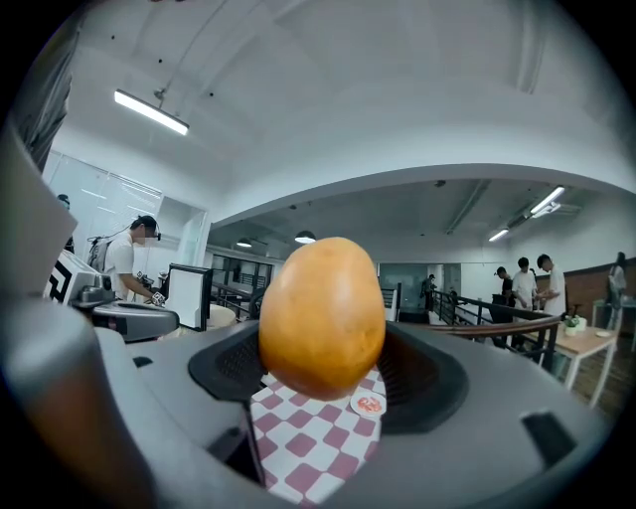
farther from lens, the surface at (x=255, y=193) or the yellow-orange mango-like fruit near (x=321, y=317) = surface at (x=255, y=193)
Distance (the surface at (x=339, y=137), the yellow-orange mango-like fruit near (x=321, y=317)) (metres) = 1.92
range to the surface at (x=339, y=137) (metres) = 1.44
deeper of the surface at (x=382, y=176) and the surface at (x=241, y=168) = surface at (x=241, y=168)
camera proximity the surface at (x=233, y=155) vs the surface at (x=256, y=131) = surface at (x=256, y=131)
